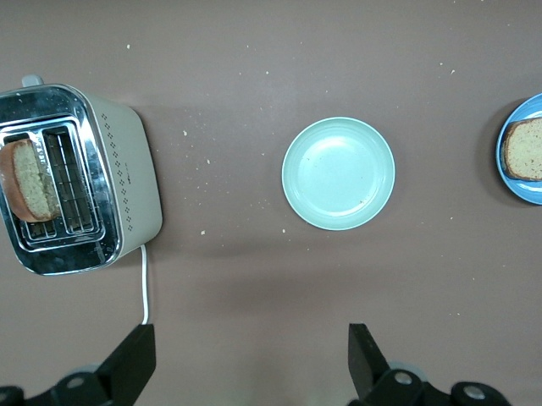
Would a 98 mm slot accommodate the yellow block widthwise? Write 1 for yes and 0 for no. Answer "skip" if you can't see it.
skip
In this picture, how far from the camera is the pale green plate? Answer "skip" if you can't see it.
592 mm
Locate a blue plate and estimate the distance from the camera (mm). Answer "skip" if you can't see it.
(522, 190), 585 mm
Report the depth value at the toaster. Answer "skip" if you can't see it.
438 mm
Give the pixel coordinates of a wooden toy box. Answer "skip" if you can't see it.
skip
